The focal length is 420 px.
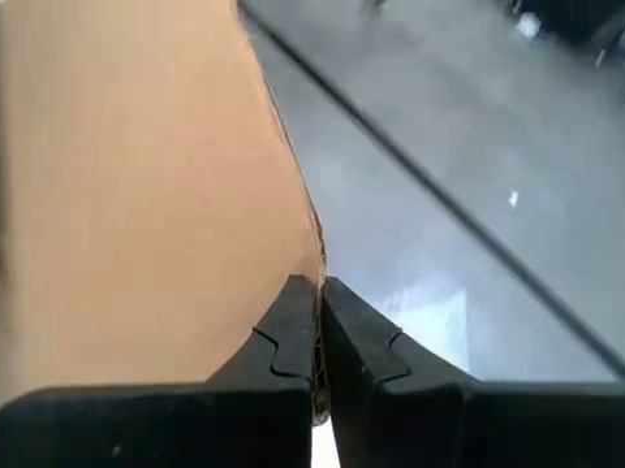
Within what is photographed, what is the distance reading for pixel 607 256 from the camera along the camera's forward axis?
1.83 metres

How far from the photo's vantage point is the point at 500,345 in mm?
1485

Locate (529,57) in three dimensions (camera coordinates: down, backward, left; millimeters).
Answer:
(-937, -2329, -1144)

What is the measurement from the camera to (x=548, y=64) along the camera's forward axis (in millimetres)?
2357

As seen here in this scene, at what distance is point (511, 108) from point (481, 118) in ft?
0.71

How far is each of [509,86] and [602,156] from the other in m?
0.55

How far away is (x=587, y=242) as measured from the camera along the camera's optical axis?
1833 millimetres

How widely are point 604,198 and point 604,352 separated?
75.2 cm

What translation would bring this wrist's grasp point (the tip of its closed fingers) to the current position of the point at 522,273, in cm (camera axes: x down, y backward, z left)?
(13.1, -154.7, -78.7)

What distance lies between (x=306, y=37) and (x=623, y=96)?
70.02 inches

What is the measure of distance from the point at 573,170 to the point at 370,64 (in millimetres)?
1046

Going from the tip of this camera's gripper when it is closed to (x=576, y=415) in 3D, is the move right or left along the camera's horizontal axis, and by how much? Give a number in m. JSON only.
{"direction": "right", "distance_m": 0.021}

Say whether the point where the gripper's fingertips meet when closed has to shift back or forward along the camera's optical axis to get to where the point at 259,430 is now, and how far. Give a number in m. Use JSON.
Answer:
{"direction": "back", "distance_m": 0.074}

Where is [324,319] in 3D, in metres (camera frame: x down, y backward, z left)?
(0.018, -0.091, -0.002)

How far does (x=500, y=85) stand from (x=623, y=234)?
0.87 meters

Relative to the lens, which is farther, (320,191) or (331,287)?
(320,191)

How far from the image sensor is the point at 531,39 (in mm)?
2415

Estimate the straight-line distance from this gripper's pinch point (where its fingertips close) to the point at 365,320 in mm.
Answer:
28

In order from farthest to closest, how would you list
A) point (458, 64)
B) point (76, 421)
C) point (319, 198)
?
1. point (458, 64)
2. point (319, 198)
3. point (76, 421)

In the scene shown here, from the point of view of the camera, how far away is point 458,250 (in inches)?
63.50

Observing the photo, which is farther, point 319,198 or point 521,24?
point 521,24

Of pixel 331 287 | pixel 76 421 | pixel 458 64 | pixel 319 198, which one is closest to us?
pixel 76 421

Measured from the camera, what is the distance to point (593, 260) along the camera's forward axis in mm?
1794

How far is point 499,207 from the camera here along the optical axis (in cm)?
177.3

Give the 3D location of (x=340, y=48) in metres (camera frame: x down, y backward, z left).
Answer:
(-0.843, -1.936, -0.123)

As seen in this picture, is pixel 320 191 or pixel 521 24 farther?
pixel 521 24

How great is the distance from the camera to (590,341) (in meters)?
1.61
